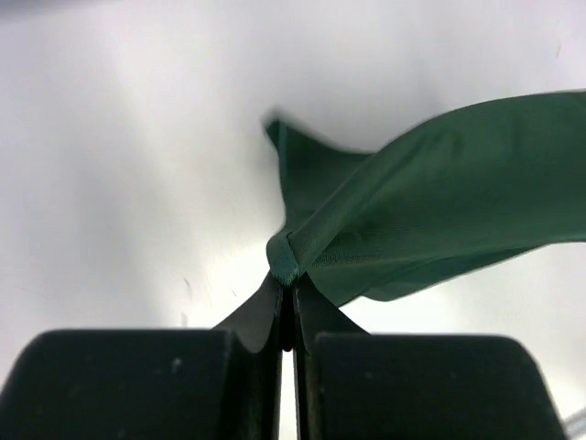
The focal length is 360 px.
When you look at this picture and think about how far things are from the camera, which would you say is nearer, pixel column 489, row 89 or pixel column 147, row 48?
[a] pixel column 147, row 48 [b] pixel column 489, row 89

a

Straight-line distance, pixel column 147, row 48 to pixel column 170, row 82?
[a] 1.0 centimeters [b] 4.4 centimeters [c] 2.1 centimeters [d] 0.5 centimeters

b

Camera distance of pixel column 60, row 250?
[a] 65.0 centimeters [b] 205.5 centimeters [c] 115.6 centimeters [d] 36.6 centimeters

d

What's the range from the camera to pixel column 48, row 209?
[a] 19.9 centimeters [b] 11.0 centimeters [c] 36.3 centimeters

c

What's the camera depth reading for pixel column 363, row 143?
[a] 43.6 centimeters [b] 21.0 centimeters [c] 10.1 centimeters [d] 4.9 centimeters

a

